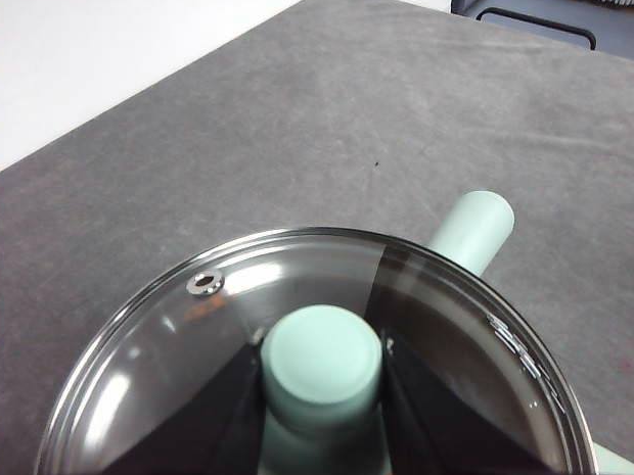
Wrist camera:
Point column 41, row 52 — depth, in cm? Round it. Its depth is about 43 cm.
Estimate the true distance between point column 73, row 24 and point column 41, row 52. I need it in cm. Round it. 4 cm or so.
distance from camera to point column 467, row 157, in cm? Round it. The depth is 46 cm.
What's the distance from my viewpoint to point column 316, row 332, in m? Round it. The depth is 0.11 m.
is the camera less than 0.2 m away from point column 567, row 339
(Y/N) N
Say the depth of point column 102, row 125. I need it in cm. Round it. It's 49 cm away.
